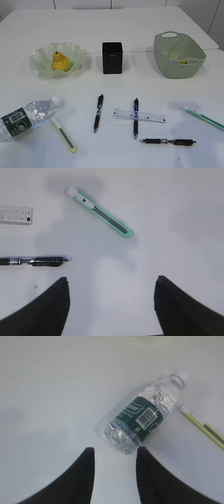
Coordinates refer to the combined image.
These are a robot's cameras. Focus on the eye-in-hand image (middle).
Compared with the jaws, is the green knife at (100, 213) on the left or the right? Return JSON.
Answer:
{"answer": "left"}
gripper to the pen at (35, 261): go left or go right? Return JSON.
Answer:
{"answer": "left"}
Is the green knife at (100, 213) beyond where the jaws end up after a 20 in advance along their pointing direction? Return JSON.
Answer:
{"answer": false}
